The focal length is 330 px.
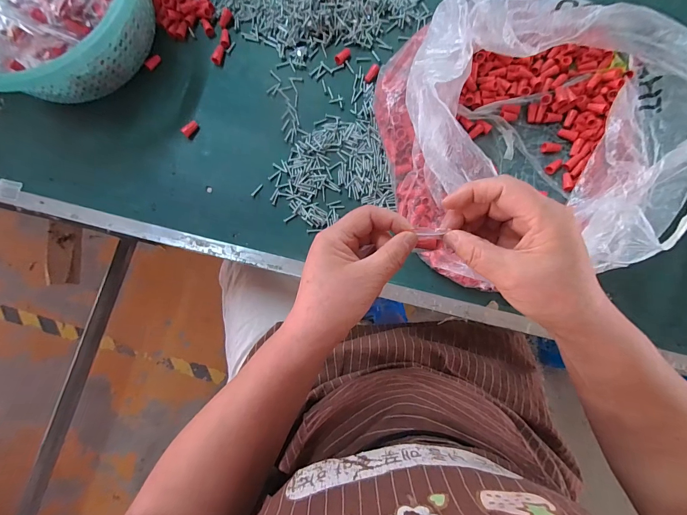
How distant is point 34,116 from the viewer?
43.5 cm

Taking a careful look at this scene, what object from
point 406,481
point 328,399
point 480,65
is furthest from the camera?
point 480,65

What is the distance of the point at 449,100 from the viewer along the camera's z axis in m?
0.385

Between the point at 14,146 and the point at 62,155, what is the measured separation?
76 mm

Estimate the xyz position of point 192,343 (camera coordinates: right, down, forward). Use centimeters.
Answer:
(-54.9, 31.4, 119.5)

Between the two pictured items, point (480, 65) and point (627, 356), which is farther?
point (480, 65)

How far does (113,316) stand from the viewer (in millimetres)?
1116

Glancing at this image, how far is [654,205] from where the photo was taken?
1.225 feet

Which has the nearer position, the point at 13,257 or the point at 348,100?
the point at 348,100

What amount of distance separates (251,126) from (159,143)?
0.125 metres

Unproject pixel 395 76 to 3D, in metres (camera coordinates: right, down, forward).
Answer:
(0.065, -0.229, 0.416)

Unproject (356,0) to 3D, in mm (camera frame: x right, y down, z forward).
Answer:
(18, -343, 439)

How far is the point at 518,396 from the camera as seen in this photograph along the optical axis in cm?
42.8

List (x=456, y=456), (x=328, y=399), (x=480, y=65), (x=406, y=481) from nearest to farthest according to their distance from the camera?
(x=406, y=481), (x=456, y=456), (x=328, y=399), (x=480, y=65)

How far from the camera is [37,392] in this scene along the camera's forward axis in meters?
1.207

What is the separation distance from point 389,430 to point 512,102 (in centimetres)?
42.2

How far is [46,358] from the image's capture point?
3.870 feet

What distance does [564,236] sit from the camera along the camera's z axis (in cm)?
21.7

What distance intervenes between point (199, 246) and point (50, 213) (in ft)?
0.672

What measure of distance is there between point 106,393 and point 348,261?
1.237m

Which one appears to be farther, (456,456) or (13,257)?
(13,257)

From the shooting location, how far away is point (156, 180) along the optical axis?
0.435 m

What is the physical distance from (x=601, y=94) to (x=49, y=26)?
0.674 m
